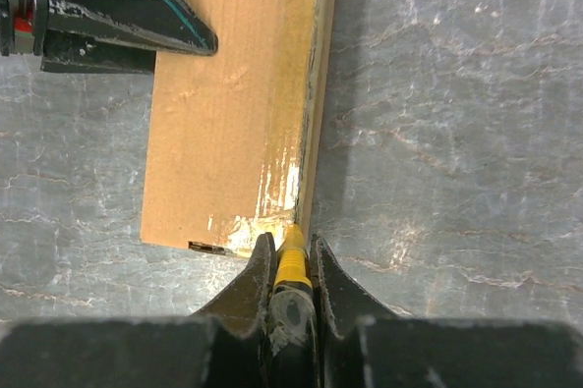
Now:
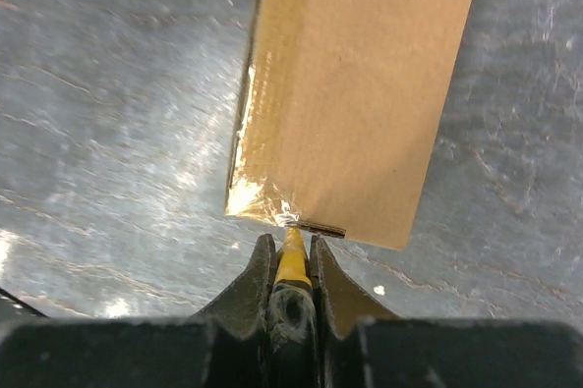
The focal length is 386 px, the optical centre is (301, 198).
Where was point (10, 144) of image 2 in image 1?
[14, 243]
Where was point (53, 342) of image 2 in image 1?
on the gripper
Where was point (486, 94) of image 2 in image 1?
[383, 82]
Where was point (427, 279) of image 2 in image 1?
[392, 260]
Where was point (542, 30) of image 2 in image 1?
[409, 17]
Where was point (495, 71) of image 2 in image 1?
[383, 61]
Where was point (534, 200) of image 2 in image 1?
[461, 157]
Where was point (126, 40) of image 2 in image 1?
[86, 132]
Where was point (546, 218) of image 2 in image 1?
[479, 170]
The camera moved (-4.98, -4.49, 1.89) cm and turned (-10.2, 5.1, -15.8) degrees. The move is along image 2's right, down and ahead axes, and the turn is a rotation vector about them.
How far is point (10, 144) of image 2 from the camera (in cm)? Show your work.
Same point in image 1: (14, 243)
Lens distortion: small
Without the rotation = (14, 243) rotated by (10.2, -5.1, 15.8) degrees = (-39, 84)
Disparity in y = 84 - 144 = -60 px
Pixels from centre = 84 - 198 = -114 px
Depth = (focal length * move down - pixels from centre * move ahead) / disparity = (386 * (-4.49) - (-114) * 1.89) / (-60) = (-1733.14 - (-215.46)) / (-60) = -1517.68 / (-60) = 25.3 cm
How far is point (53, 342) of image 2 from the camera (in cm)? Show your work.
Same point in image 1: it moves with the camera, so can't triangulate
Depth by eye ≈ 3.3 cm
